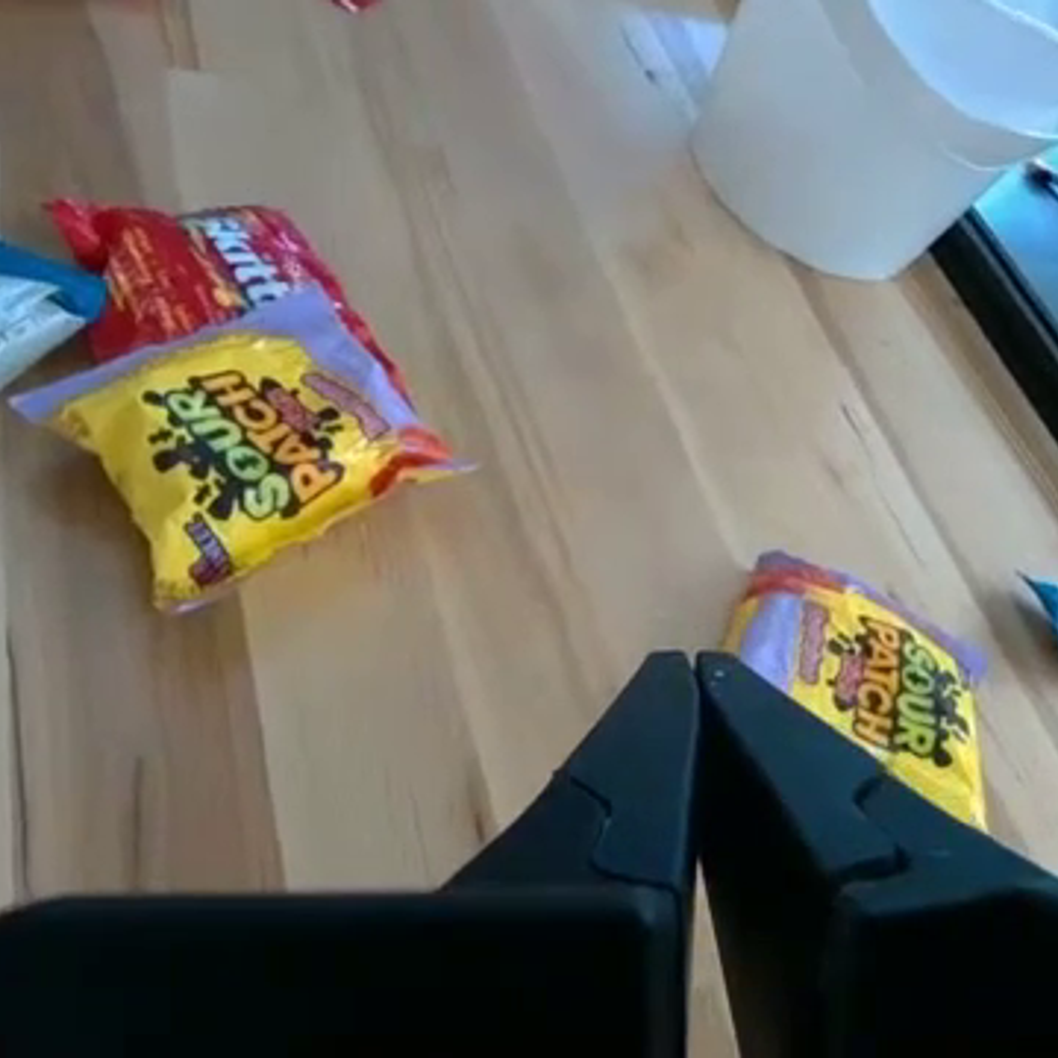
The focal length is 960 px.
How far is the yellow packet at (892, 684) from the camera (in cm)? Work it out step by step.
Real size ≈ 7.2 cm
Opposite edges: (747, 585), (980, 744)
Size in the image = √((980 - 747)² + (744 - 585)²) = 282 px
Depth = focal length × real size / size in the image = 960 × 7.2 / 282 = 24.5 cm
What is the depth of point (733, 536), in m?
0.282
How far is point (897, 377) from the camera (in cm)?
36.6
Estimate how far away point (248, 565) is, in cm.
19.9
